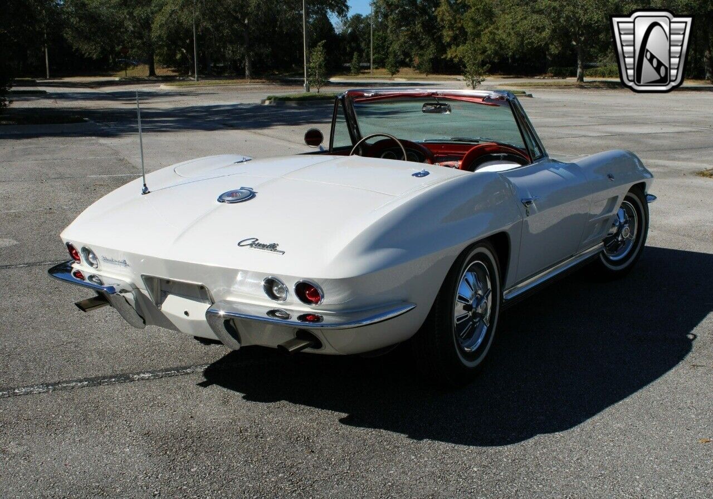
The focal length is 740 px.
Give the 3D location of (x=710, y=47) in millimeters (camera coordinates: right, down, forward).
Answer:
(22431, -12848, 46844)

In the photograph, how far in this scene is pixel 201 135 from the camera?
1698 cm

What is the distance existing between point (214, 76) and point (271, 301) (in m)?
58.7

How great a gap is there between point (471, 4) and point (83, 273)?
56576 mm

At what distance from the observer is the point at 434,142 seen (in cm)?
503

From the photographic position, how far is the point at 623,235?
5336 mm

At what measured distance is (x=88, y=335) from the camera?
4391mm

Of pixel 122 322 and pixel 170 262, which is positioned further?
pixel 122 322

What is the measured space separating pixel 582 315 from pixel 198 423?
8.32 ft

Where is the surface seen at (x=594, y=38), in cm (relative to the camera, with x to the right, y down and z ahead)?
(1374, -1218, 4266)

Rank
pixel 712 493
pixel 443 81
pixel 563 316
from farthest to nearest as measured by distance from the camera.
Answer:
1. pixel 443 81
2. pixel 563 316
3. pixel 712 493

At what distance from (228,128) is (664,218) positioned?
523 inches

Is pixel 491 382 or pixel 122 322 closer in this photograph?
pixel 491 382

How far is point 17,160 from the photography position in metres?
12.2

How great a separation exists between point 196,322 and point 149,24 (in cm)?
6004

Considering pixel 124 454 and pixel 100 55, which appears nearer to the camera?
pixel 124 454

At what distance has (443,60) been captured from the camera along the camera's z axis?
64.7 meters

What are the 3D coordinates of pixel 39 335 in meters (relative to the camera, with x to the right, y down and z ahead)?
(-1.87, 0.51, 4.36)

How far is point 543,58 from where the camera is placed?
6056 cm

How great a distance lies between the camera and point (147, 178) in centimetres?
420

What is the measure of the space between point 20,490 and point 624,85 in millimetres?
42648

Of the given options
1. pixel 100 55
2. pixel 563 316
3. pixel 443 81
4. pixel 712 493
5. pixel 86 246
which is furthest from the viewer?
pixel 100 55

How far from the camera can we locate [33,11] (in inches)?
874
